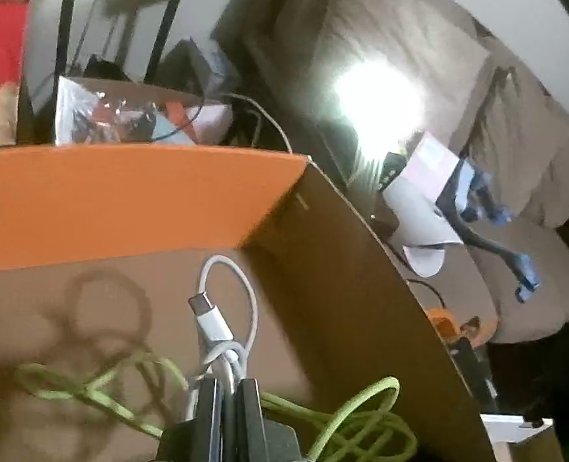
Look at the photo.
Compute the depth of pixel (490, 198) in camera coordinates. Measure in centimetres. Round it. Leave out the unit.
119
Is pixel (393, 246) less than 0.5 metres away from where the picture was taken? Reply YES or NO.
NO.
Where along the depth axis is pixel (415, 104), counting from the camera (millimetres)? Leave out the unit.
931
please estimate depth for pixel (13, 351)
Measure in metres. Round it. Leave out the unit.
0.19
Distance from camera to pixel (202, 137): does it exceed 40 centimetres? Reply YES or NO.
YES.
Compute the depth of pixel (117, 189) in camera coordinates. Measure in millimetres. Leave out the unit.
229
